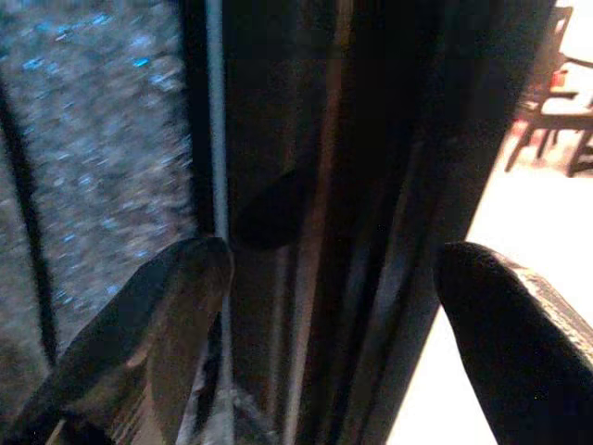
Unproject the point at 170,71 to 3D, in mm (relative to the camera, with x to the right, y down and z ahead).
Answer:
(-29, -34, 87)

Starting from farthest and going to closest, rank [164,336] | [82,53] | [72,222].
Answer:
[72,222]
[82,53]
[164,336]

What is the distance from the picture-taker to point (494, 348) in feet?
0.246

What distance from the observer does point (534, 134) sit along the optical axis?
0.403 feet

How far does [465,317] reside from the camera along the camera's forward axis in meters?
0.087

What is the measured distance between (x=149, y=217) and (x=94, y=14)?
0.167 ft

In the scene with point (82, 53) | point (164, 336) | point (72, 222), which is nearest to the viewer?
point (164, 336)

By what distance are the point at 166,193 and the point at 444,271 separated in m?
0.076

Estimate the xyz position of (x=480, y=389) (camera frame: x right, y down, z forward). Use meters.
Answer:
(0.039, 0.036, 0.079)

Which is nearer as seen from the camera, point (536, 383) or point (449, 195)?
point (536, 383)

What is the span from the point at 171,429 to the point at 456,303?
0.222 ft

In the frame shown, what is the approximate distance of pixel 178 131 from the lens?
0.311 feet

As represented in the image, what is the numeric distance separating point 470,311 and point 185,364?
0.062 metres

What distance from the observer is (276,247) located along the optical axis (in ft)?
0.372

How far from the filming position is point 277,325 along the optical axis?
0.133m

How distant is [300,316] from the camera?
0.135m

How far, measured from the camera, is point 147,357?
5.8 centimetres

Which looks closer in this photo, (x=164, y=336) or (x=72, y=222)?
(x=164, y=336)

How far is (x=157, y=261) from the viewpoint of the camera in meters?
0.078

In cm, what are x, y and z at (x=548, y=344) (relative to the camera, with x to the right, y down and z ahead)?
(4.1, 2.0, 6.0)

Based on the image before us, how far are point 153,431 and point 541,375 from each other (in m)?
0.065

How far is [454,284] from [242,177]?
0.061 m
